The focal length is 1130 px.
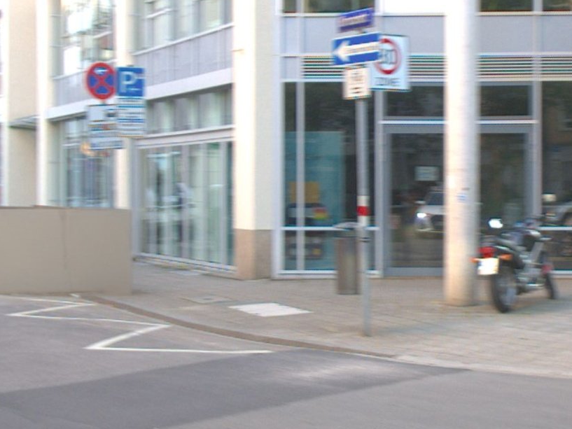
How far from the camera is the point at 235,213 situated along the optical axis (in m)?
18.5

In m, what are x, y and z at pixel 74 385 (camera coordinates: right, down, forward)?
(-1.71, 1.32, 9.49)

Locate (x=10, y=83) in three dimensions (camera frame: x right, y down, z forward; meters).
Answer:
(-7.86, -3.59, 33.35)

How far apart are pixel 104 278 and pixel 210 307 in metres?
2.50

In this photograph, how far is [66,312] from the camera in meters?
15.1

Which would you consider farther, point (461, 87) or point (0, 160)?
point (0, 160)

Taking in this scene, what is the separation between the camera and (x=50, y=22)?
96.3 ft

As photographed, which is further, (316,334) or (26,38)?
(26,38)

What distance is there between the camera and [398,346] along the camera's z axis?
11663mm

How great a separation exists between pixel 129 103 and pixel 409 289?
192 inches

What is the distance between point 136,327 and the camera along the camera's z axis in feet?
44.3

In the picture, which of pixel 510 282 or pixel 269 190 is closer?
pixel 510 282

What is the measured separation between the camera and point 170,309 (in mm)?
15226

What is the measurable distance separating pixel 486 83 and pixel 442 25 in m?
1.12

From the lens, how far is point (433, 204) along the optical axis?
17810 mm

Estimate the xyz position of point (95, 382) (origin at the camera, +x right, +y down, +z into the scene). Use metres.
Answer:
(-1.56, 1.32, 9.59)

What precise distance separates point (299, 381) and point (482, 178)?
8.97 meters

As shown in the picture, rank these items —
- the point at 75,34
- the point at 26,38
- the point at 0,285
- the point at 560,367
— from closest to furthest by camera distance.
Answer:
the point at 560,367 < the point at 0,285 < the point at 75,34 < the point at 26,38

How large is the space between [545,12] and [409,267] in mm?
5035

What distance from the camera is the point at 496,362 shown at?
10.7 m

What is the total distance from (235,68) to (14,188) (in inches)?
648

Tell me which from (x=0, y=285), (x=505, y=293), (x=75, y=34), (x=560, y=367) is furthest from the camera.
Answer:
(x=75, y=34)

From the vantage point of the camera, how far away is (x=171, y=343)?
12.1 m
